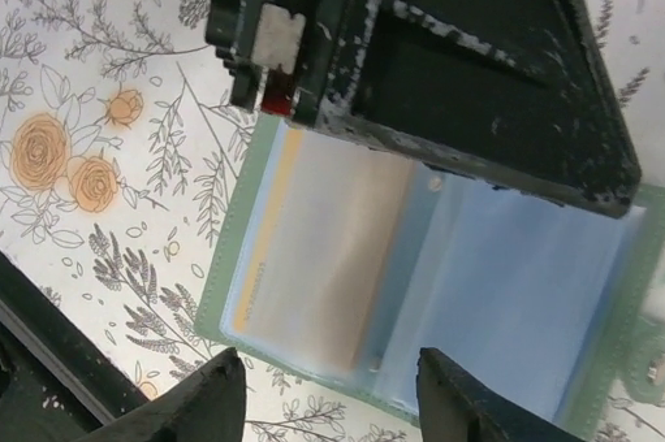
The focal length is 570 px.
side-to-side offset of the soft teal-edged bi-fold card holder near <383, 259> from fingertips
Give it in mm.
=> right by 20 millimeters
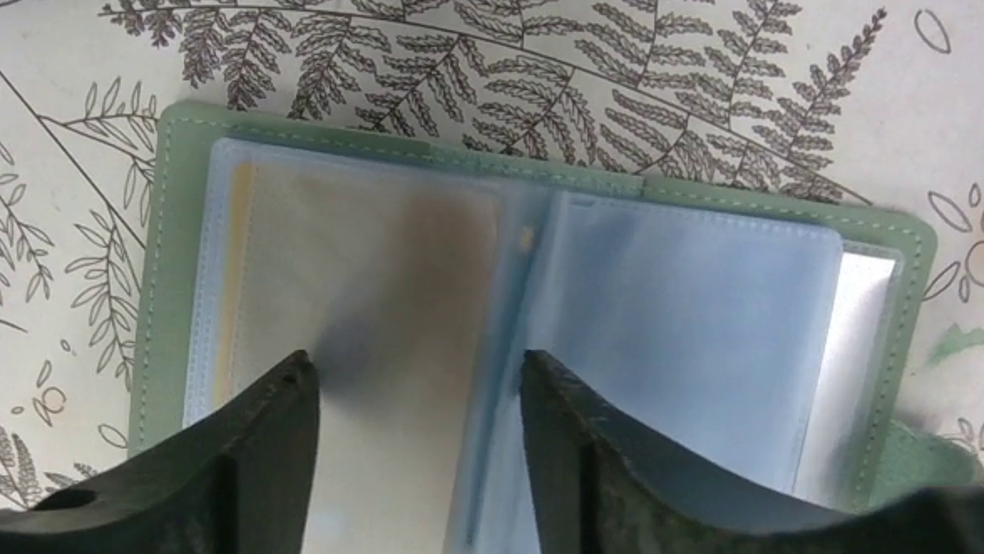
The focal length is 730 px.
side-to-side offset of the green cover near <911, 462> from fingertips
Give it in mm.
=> right by 104 millimeters
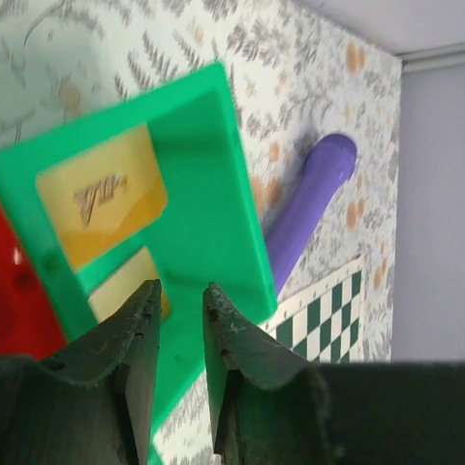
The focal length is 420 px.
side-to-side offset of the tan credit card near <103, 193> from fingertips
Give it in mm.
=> left by 37 millimeters
